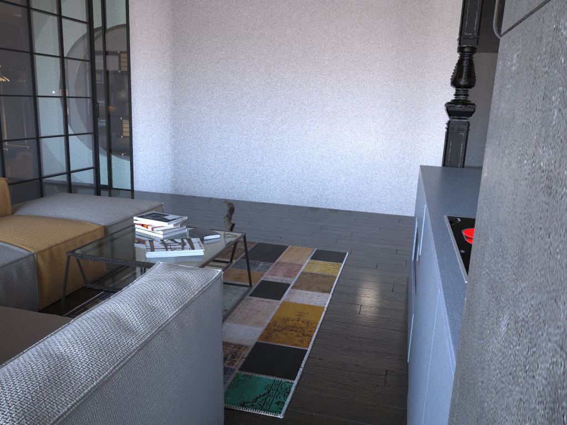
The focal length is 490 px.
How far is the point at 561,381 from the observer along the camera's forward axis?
0.29 meters

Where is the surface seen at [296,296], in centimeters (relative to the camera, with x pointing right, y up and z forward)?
(8, -53, 321)

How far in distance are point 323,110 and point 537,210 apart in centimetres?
548

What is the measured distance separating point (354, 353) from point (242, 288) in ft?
3.40

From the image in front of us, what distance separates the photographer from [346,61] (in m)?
5.54

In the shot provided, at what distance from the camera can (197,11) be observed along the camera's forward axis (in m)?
5.83

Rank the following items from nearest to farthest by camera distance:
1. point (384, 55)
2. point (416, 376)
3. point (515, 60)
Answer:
point (515, 60)
point (416, 376)
point (384, 55)

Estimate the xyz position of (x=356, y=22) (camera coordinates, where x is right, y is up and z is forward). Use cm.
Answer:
(81, 213, 542)

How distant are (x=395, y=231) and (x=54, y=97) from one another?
3579mm

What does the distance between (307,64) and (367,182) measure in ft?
5.02

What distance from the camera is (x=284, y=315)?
9.55 ft

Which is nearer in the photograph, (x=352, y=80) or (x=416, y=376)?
(x=416, y=376)

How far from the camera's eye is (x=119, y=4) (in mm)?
6064

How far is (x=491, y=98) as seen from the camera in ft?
34.8

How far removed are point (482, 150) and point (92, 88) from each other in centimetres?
854

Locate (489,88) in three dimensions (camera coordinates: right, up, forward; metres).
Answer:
(4.44, 2.73, 10.57)

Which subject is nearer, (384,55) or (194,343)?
(194,343)

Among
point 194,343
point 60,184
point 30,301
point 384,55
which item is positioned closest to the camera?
point 194,343

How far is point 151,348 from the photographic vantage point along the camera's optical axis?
1.29 meters

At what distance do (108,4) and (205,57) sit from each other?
144cm

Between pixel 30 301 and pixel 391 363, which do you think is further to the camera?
pixel 30 301

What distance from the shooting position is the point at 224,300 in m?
3.09

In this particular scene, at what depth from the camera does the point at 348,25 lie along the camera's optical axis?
5451mm
